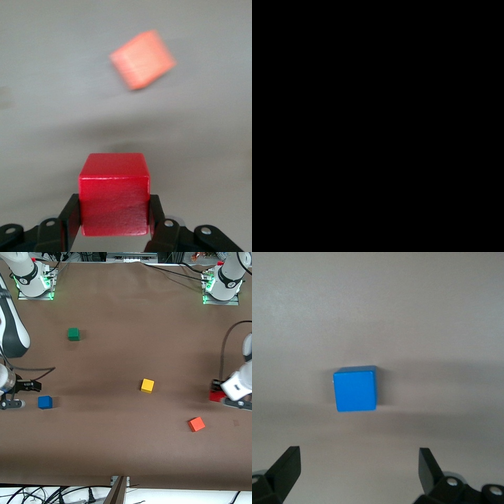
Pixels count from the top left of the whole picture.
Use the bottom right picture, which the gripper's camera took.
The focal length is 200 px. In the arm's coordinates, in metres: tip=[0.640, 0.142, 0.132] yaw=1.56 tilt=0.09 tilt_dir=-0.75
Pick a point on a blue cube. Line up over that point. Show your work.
Blue cube: at (355, 389)
Spot straight below the gripper: (370, 413)
Offset right in the picture ≈ -0.017 m
Offset up in the picture ≈ 0.031 m
Picture right, in the arm's axes = (cos(yaw), sin(yaw)) = (cos(1.56), sin(1.56)) = (0.011, 1.000)
Picture up, in the arm's axes = (-sin(yaw), cos(yaw)) = (-1.000, 0.011)
Move = offset right × picture right + offset up × picture up = -0.017 × (0.011, 1.000) + 0.031 × (-1.000, 0.011) = (-0.031, -0.017) m
New position = tip + move = (0.640, 0.142) + (-0.031, -0.017) = (0.609, 0.125) m
Length of the move = √((-0.031)² + (-0.017)²) = 0.035 m
Lined up before the move (within 0.02 m)? 0.035 ≥ 0.02, so no
